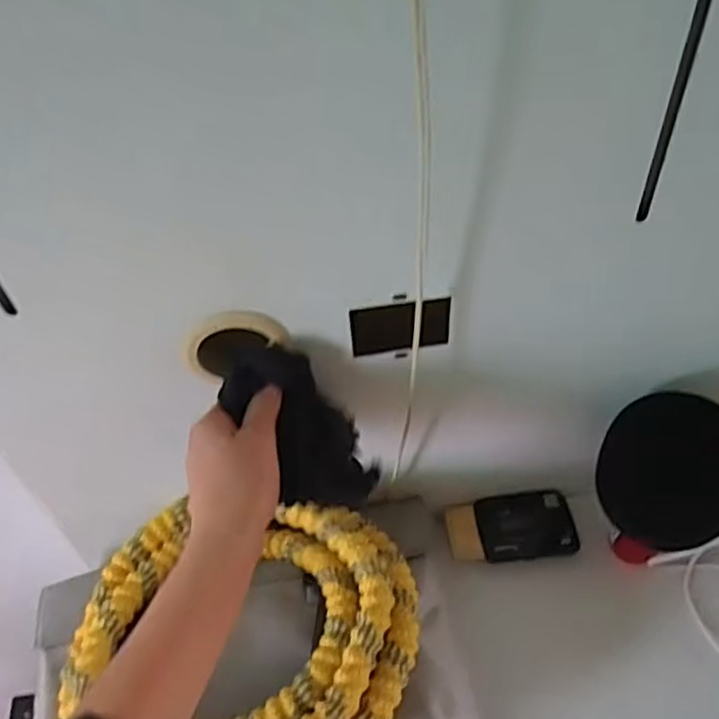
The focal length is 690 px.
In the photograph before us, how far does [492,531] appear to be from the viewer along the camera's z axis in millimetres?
656

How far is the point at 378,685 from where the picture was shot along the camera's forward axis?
0.483 m

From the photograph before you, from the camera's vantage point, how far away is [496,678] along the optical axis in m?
0.563

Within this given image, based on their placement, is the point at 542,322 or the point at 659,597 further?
the point at 542,322

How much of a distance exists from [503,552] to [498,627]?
0.244ft

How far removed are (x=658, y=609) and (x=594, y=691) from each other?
4.08 inches

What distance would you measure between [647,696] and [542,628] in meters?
0.095

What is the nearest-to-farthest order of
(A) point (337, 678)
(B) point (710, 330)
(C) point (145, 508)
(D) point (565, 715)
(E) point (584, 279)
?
(A) point (337, 678) < (D) point (565, 715) < (C) point (145, 508) < (B) point (710, 330) < (E) point (584, 279)

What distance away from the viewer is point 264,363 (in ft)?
1.536

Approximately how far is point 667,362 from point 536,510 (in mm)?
336

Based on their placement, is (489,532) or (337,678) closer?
(337,678)

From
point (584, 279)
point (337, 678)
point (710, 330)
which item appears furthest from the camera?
point (584, 279)

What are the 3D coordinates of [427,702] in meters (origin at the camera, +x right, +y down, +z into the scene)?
(0.048, 0.242, 0.489)

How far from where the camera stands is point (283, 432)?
1.552 feet

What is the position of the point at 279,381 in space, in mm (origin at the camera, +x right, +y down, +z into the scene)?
(-56, 15, 480)

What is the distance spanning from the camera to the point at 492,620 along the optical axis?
0.592 m

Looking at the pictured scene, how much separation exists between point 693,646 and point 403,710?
281mm

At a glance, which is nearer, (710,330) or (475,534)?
(475,534)

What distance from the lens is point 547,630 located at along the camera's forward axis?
60.0 cm

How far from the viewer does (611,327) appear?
92.2 centimetres

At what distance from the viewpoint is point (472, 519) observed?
2.191ft

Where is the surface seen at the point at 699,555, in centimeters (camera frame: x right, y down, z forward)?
(31.5, 18.2, 64.1)

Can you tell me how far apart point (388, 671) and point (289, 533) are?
15.0cm
